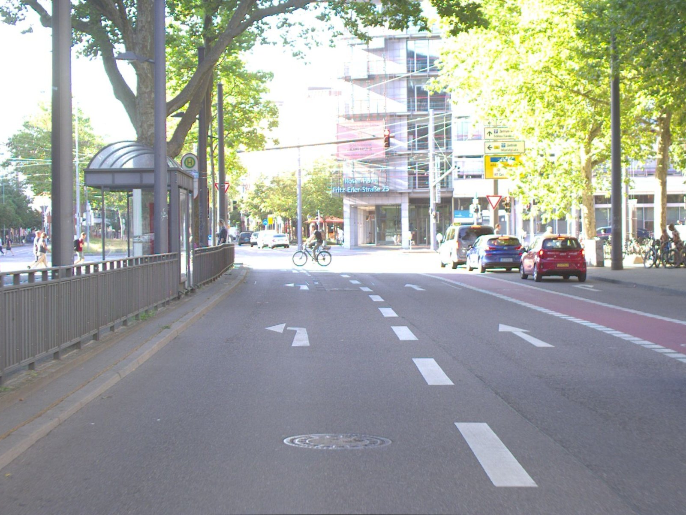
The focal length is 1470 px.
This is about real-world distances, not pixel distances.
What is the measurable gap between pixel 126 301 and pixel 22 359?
22.4 feet

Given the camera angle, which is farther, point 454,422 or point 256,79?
point 256,79

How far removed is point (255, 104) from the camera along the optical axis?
190ft

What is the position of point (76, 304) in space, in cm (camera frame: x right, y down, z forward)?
(-282, 49, 1551)

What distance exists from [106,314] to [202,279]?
1401cm

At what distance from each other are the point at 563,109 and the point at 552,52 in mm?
8251

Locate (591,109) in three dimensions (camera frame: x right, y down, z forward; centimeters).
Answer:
(1077, -639, 6376)

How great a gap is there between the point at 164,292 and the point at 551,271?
23.7 meters

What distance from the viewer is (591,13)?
5729cm

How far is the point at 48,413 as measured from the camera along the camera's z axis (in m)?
11.7

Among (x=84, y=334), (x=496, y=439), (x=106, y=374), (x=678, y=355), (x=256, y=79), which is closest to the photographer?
(x=496, y=439)

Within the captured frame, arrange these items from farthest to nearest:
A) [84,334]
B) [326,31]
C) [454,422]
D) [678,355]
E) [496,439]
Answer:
[326,31], [678,355], [84,334], [454,422], [496,439]

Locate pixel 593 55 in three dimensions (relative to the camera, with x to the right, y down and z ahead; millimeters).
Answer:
(8694, -6951, 51009)

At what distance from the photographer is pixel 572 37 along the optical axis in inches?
2164

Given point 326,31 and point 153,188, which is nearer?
point 153,188

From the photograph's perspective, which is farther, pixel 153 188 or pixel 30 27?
pixel 30 27

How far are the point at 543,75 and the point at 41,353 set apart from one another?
151 ft

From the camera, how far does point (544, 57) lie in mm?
59195

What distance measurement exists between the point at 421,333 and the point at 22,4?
24.4 metres

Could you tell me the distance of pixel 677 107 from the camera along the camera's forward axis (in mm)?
59627

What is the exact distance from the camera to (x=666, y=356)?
60.6 ft

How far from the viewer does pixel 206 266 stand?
33.1 meters

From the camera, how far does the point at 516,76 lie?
199 feet
